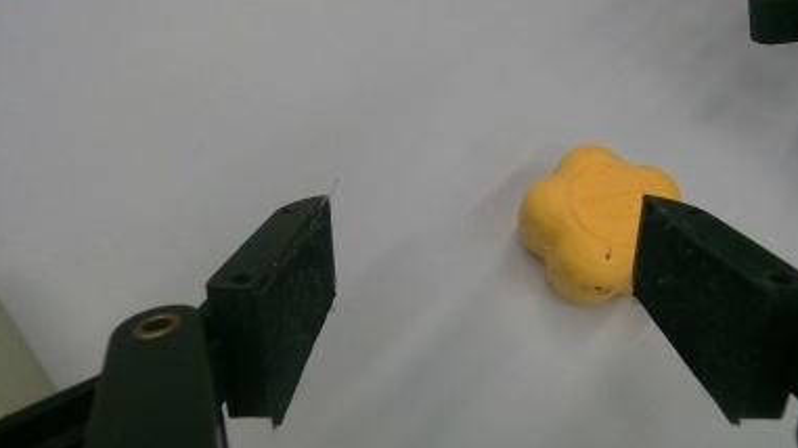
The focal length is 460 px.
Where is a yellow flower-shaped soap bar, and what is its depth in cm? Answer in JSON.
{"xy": [581, 204], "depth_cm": 16.9}
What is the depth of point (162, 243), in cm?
19.2
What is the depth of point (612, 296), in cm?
16.9
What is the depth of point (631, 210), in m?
0.17
